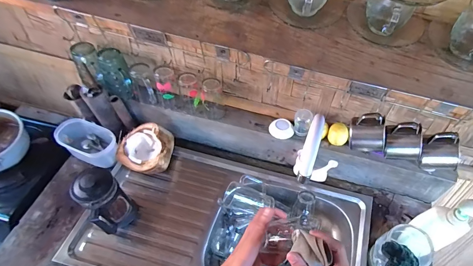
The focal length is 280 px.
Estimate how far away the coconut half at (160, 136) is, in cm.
80.9
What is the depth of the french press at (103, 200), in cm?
68.5
